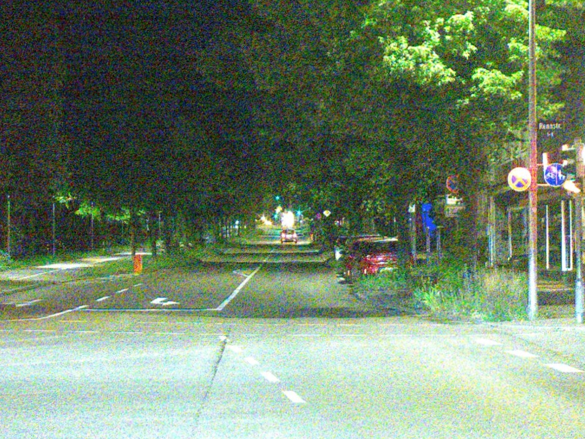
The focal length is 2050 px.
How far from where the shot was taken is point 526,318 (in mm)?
36789

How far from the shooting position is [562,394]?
802 inches

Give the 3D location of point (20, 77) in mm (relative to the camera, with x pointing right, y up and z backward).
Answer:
(-9088, 4704, -68178)

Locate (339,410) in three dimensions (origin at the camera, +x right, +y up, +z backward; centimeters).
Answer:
(42, -166, -1797)

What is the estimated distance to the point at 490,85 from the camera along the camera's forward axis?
39970mm

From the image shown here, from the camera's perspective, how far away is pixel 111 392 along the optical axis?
19926 mm

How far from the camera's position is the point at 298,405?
18.7m

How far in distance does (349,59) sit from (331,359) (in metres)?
18.6

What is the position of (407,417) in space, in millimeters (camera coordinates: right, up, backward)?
(978, -1671, -17393)

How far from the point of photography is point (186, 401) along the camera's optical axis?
746 inches

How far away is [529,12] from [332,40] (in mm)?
5350

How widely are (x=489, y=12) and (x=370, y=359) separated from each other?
14.2 meters

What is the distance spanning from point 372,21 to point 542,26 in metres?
3.50

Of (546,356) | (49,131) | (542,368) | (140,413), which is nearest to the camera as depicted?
(140,413)

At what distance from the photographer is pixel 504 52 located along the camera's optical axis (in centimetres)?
4001

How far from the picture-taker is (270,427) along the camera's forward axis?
16.4 metres

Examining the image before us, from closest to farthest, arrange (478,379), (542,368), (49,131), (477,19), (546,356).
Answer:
(478,379) → (542,368) → (546,356) → (477,19) → (49,131)

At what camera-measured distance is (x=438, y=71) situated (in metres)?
38.7

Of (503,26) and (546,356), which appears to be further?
(503,26)

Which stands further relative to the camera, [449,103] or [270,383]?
[449,103]

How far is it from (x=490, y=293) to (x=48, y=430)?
25.0m

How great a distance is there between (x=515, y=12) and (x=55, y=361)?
57.0 ft

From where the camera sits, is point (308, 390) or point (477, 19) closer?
point (308, 390)
